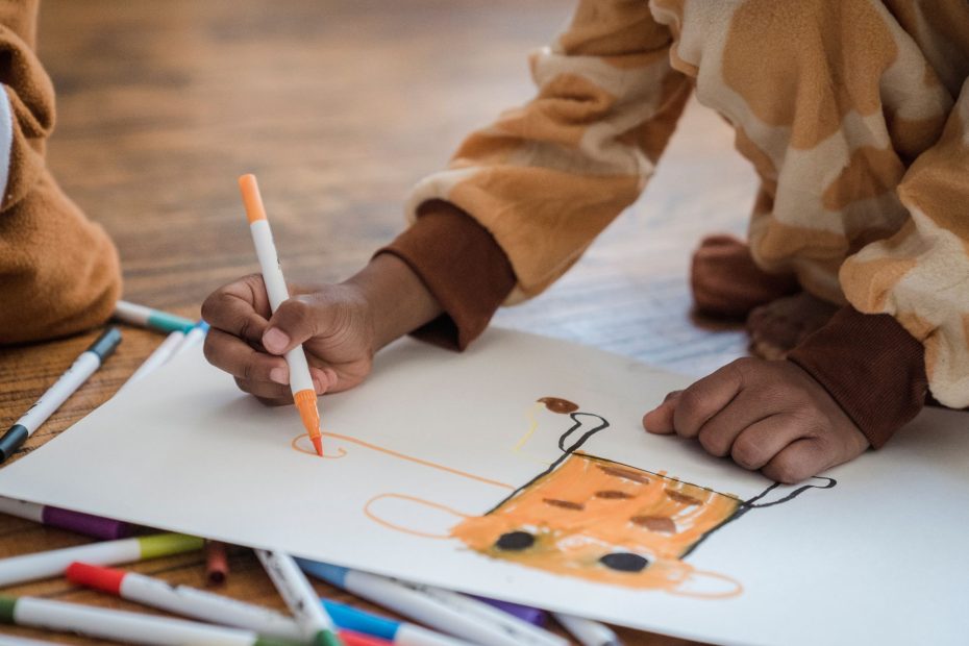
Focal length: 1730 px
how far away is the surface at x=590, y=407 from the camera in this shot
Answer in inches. about 35.4 in
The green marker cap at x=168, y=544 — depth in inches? about 30.2 in
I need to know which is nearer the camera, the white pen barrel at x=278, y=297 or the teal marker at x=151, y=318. the white pen barrel
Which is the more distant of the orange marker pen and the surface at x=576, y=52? the surface at x=576, y=52
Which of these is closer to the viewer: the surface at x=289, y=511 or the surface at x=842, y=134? the surface at x=289, y=511
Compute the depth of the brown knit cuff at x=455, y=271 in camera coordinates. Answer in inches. about 38.2 in
